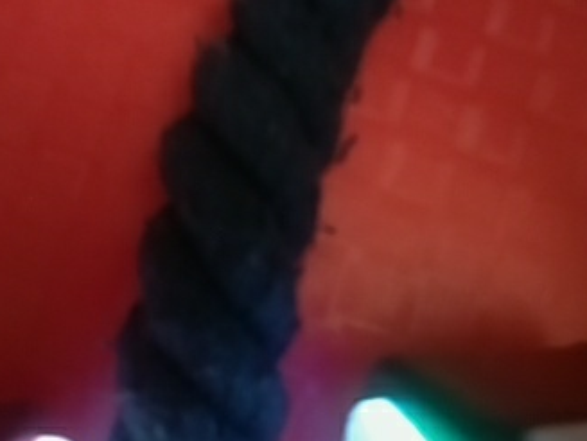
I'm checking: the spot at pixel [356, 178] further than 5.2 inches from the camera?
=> No.
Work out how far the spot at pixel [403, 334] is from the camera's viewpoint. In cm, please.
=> About 7.5 centimeters.
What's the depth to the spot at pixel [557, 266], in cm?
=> About 7.9 centimeters.
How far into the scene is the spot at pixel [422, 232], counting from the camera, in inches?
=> About 3.0 inches.
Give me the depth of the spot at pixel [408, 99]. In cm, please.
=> About 7.9 centimeters.
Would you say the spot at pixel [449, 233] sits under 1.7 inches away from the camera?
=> No.
